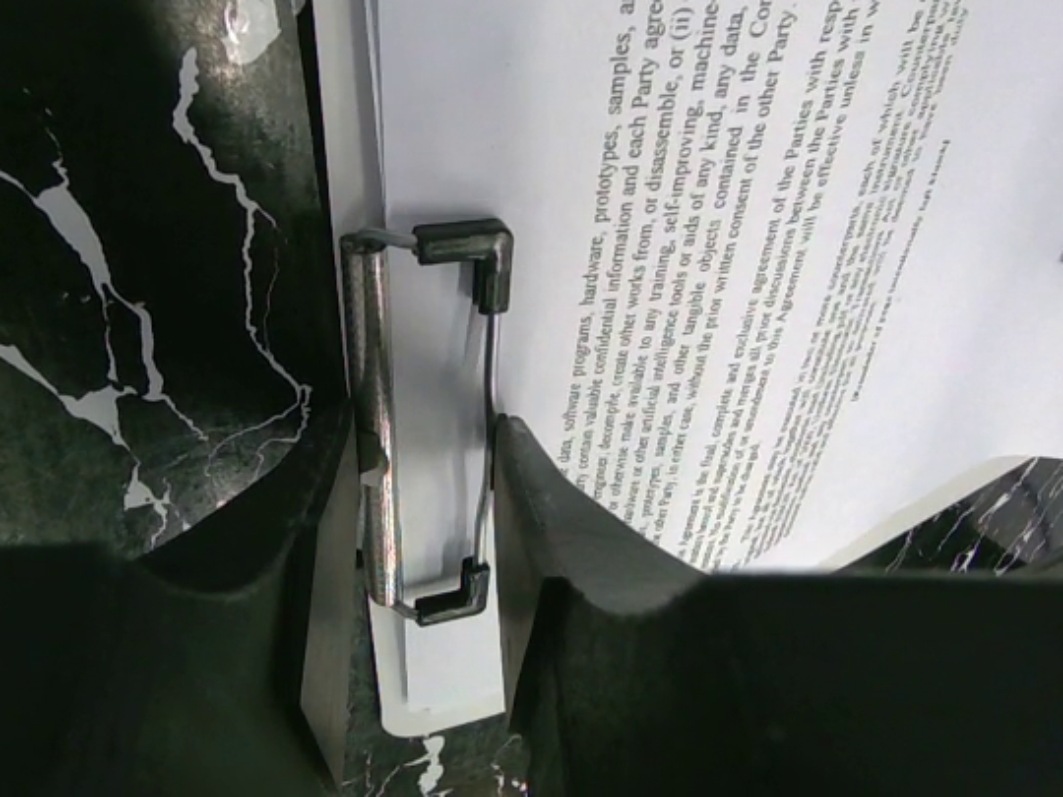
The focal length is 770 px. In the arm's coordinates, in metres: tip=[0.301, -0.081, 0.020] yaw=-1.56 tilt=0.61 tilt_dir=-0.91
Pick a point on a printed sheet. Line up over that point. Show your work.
Printed sheet: pixel (695, 148)
Going straight down, the gripper lands at: (430, 429)
Gap right in the picture: about 0.054 m
Gap up in the picture: about 0.050 m
Picture right, in the arm's axes = (cos(yaw), sin(yaw)) = (cos(-1.56), sin(-1.56)) = (0.011, -1.000)
Picture up, in the arm's axes = (-sin(yaw), cos(yaw)) = (1.000, 0.011)
Move = gap right * picture right + gap up * picture up = 0.054 * (0.011, -1.000) + 0.050 * (1.000, 0.011) = (0.051, -0.053) m
New position = tip + move = (0.301, -0.081) + (0.051, -0.053) = (0.352, -0.134) m
Length of the move = sqrt(0.051^2 + (-0.053)^2) = 0.074 m
Lined up already (within 0.02 m)? 0.074 >= 0.02, so no
